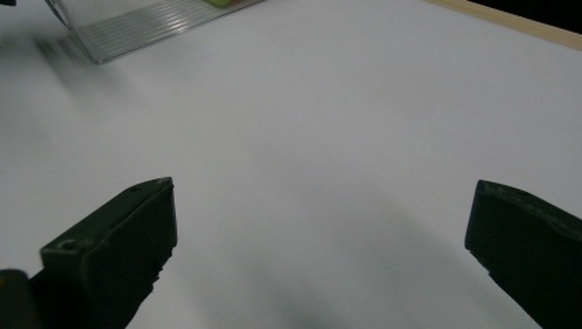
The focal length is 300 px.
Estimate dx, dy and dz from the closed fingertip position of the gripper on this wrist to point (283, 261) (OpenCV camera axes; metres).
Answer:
(-0.013, 0.047, 0.053)

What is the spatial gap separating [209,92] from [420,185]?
0.190 m

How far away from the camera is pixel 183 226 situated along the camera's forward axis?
0.181 metres

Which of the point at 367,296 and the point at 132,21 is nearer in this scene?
the point at 367,296

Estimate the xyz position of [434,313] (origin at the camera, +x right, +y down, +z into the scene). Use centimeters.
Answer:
(7.1, 7.3, 14.6)

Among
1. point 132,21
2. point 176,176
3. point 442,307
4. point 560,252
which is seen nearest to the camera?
point 560,252

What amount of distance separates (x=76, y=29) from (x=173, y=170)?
247mm

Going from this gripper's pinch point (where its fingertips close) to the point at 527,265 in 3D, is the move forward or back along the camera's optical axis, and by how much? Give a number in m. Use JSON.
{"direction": "back", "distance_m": 0.040}

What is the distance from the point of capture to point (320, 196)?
0.630ft

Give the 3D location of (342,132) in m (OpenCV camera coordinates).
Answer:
(0.039, -0.025, 0.229)

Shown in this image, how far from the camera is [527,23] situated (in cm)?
37.5

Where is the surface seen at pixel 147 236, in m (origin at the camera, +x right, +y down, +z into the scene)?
(-0.035, 0.018, 0.073)

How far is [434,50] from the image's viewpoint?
0.302 meters

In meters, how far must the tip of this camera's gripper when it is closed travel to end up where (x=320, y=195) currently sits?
0.082

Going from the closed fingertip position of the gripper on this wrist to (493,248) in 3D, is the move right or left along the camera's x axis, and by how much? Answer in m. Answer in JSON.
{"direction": "right", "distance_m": 0.047}

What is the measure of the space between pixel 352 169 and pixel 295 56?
0.152 metres

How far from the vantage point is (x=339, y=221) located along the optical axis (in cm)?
18.0

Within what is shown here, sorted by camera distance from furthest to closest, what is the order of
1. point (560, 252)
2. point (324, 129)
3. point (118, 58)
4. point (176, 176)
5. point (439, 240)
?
point (118, 58), point (324, 129), point (176, 176), point (439, 240), point (560, 252)

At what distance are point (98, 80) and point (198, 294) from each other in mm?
241

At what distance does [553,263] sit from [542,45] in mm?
335

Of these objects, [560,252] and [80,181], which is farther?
[80,181]

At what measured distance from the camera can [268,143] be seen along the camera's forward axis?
0.224 metres

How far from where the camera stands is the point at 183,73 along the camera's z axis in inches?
11.34

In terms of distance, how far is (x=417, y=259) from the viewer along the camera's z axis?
0.536 feet

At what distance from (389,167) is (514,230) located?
0.132 m

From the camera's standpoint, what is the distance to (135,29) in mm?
349

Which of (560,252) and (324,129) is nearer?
(560,252)
